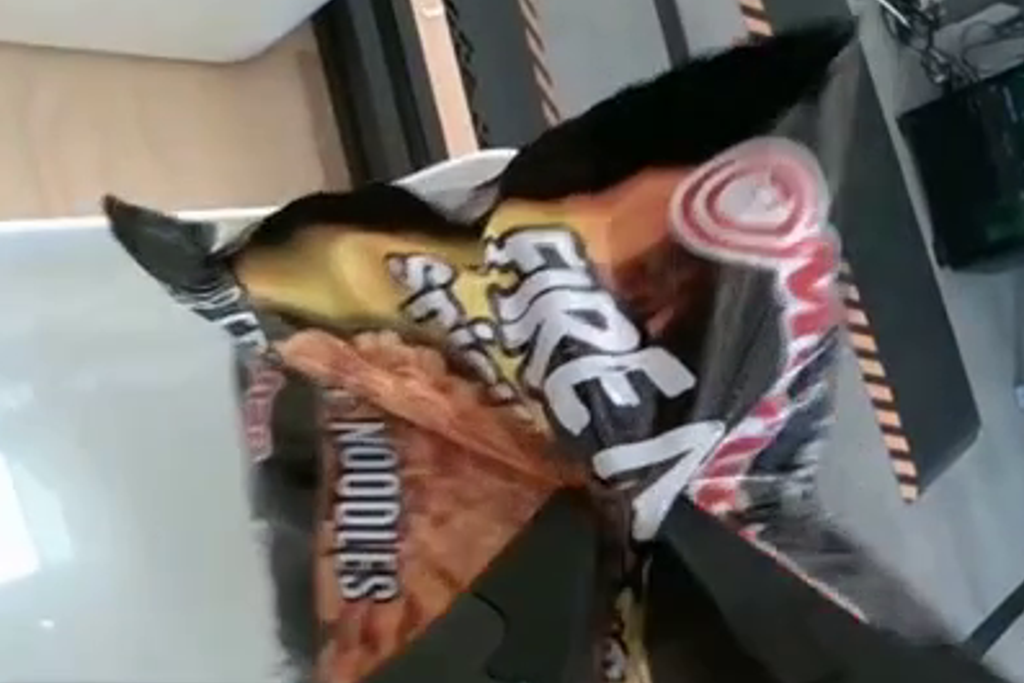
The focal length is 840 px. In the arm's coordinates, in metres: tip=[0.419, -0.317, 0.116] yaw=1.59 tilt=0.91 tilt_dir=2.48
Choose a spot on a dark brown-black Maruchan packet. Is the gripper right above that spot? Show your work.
Dark brown-black Maruchan packet: pixel (475, 354)
Spot straight below the gripper: (626, 519)
Gap right in the picture ~ -0.024 m
Gap up in the picture ~ 0.017 m
Picture right, in the arm's axes = (cos(yaw), sin(yaw)) = (cos(1.59), sin(1.59)) = (-0.019, 1.000)
Picture up, in the arm's axes = (-sin(yaw), cos(yaw)) = (-1.000, -0.019)
Move = gap right * picture right + gap up * picture up = -0.024 * (-0.019, 1.000) + 0.017 * (-1.000, -0.019) = (-0.017, -0.024) m
Goal = tip + move = (0.419, -0.317) + (-0.017, -0.024) = (0.402, -0.341) m
Distance to move = sqrt((-0.017)**2 + (-0.024)**2) = 0.029 m
Lined up (within 0.02 m)? 0.029 >= 0.02, so no
